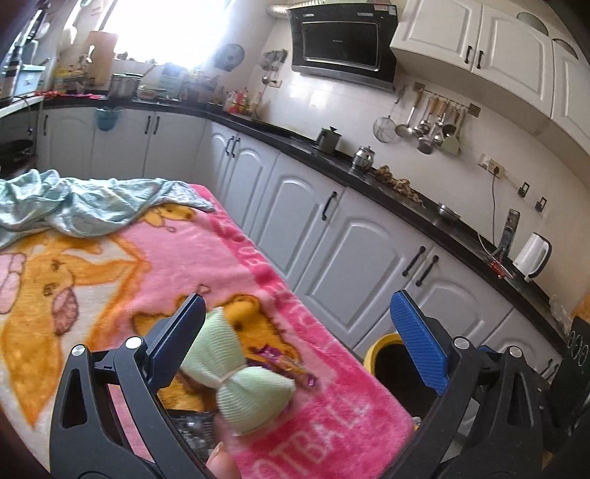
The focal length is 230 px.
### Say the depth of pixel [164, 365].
About 65 mm

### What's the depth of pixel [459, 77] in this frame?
About 700 mm

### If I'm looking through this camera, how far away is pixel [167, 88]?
About 1418 mm

